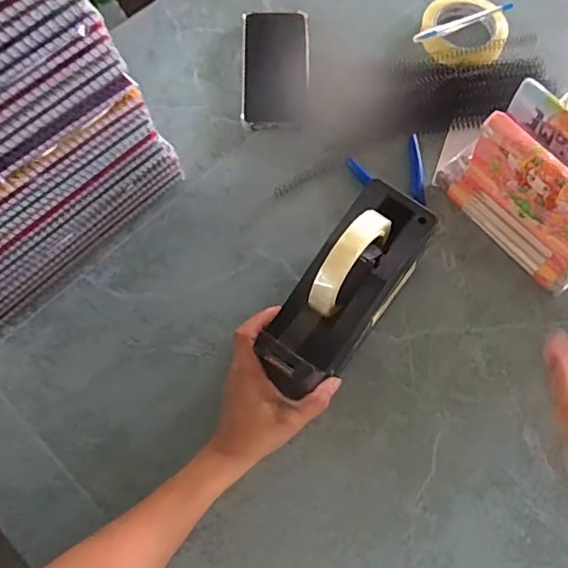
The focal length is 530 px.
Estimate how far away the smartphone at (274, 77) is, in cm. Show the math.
Edge pixels: (276, 12), (274, 126)
Actual size across the view ~ 13.7 cm
Size in pixels = sqrt((276 - 274)**2 + (126 - 12)**2) = 114 px
Distance = focal length * actual size / size in pixels = 530 * 13.7 / 114 = 63.7 cm
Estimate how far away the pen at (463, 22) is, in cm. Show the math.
Edge pixels: (413, 40), (514, 6)
Actual size across the view ~ 13.5 cm
Size in pixels = sqrt((514 - 413)**2 + (40 - 6)**2) = 107 px
Distance = focal length * actual size / size in pixels = 530 * 13.5 / 107 = 66.9 cm
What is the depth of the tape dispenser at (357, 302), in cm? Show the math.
Edge pixels: (412, 198), (276, 389)
Actual size across the view ~ 20.9 cm
Size in pixels = sqrt((412 - 276)**2 + (389 - 198)**2) = 234 px
Distance = focal length * actual size / size in pixels = 530 * 20.9 / 234 = 47.3 cm
